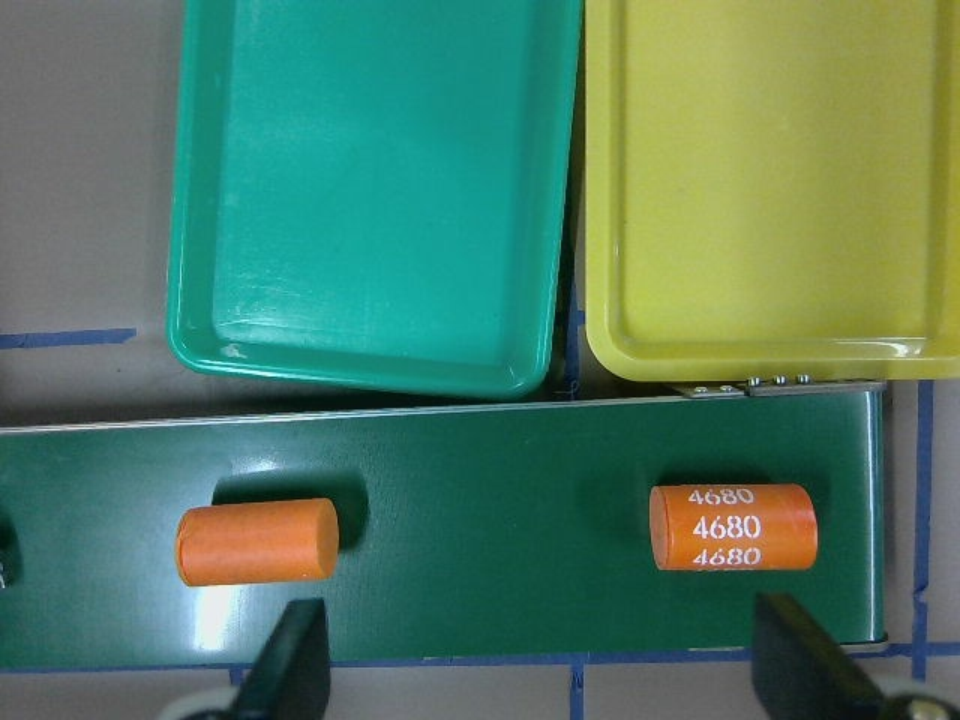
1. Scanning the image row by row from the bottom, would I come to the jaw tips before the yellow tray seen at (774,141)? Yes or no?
yes
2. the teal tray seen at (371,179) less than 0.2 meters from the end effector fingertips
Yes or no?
no
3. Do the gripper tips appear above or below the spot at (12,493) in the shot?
below
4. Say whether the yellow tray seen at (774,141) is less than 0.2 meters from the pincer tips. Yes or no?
no
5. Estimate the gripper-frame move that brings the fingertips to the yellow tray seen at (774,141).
0.178 meters right / 0.167 meters up / 0.317 meters forward
